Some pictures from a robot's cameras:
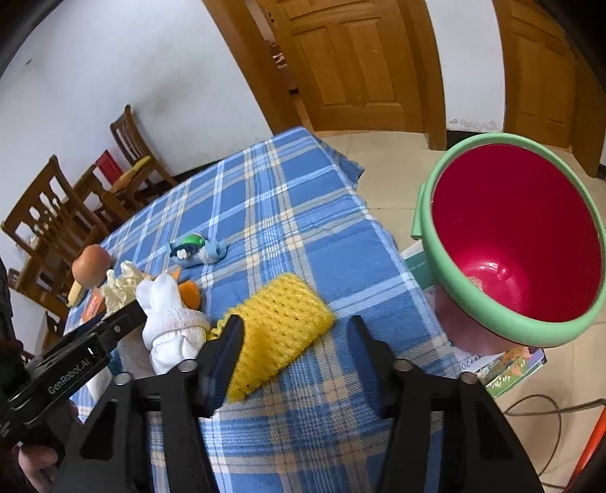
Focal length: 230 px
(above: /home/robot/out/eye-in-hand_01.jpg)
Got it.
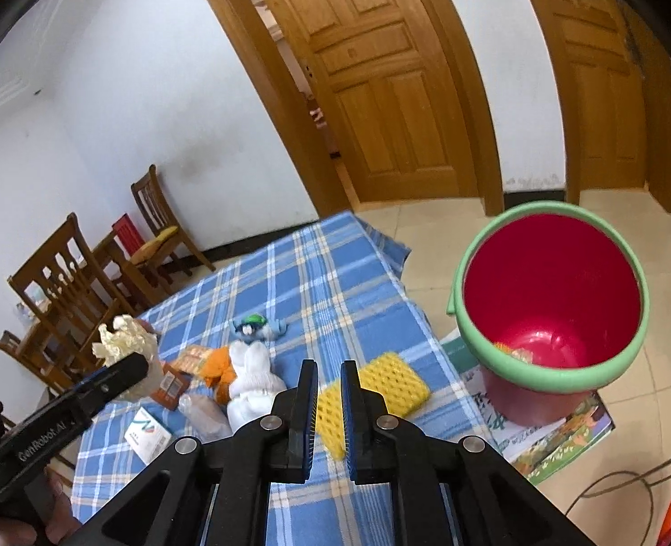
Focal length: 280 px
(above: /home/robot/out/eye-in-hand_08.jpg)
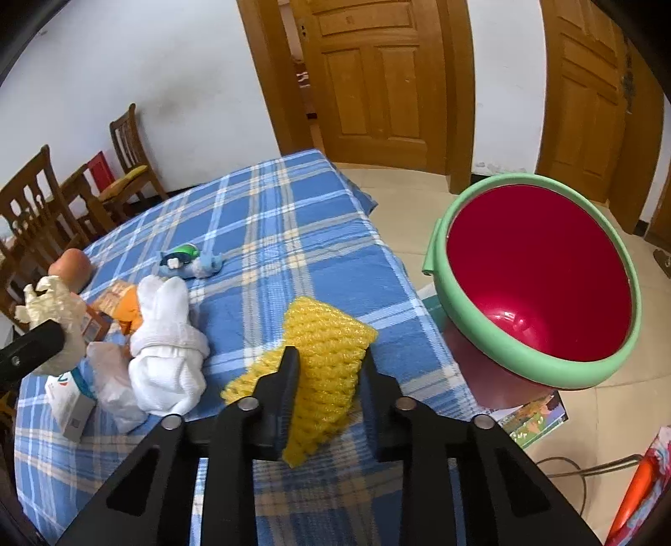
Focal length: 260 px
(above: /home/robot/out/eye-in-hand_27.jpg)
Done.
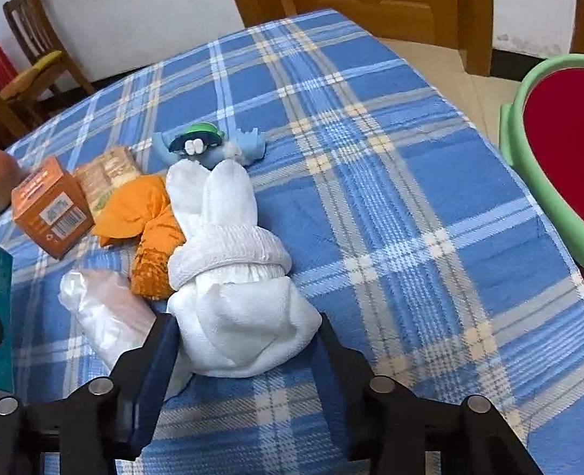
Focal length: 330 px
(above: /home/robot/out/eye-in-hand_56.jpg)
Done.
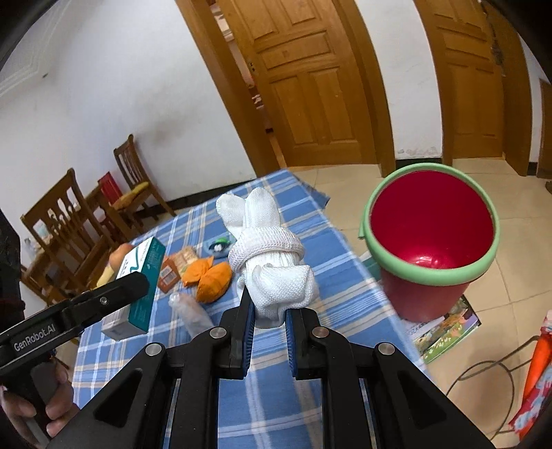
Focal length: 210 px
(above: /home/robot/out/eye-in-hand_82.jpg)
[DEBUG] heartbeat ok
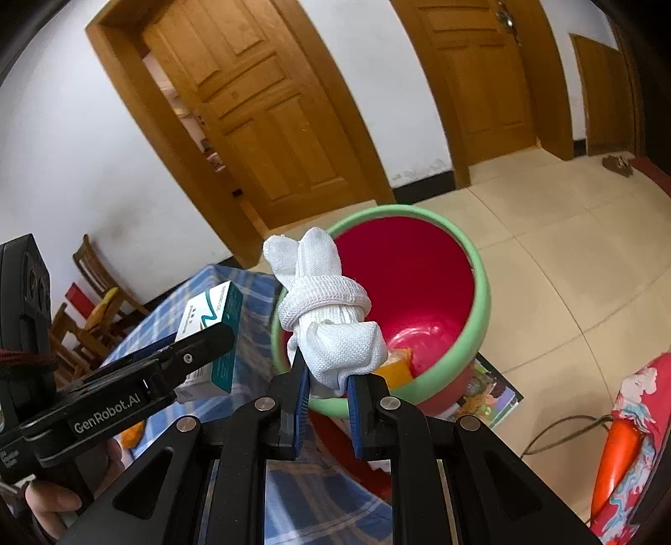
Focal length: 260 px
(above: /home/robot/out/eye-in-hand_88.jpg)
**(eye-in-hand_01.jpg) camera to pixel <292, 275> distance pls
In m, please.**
That's 0.157 m.

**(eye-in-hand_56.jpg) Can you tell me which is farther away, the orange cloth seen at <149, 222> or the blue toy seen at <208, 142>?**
The blue toy is more distant.

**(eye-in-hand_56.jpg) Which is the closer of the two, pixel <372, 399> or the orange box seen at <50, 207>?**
Should be pixel <372, 399>.

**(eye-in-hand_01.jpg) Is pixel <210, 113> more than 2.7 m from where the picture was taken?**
no

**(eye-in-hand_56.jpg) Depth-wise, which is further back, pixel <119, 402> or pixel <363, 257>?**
The farther one is pixel <363, 257>.

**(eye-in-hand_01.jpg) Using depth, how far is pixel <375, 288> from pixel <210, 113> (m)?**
~1.533 m

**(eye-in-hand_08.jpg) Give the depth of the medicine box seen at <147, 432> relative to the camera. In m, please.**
The camera is 0.215 m from the medicine box seen at <147, 432>.

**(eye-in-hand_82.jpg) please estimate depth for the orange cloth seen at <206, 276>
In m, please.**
It's about 0.263 m away.

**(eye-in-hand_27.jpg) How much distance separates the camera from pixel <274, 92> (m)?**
Estimated at 0.977 m.

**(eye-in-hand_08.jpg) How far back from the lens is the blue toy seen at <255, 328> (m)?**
That's 0.285 m.

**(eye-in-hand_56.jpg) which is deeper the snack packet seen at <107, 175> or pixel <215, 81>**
That's pixel <215, 81>.

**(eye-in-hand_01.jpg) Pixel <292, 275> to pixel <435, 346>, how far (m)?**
Close to 0.101 m.

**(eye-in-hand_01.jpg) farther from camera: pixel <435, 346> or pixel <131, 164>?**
Pixel <131, 164>, by depth.

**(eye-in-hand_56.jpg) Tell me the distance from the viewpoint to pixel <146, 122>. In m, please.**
About 0.252 m from the camera.

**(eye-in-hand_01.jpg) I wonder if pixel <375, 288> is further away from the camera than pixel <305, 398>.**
yes

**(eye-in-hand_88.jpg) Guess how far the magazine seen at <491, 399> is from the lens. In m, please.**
The depth is 0.339 m.

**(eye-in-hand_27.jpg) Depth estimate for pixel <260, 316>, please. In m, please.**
I'd estimate 0.164 m.

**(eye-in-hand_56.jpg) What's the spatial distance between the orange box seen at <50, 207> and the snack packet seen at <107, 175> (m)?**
0.043 m

